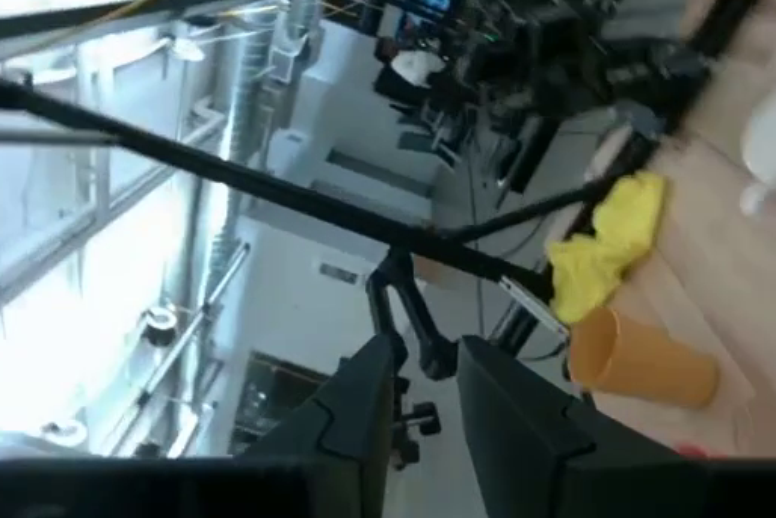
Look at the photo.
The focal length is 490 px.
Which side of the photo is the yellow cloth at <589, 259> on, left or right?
right
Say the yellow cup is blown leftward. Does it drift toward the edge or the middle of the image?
the middle
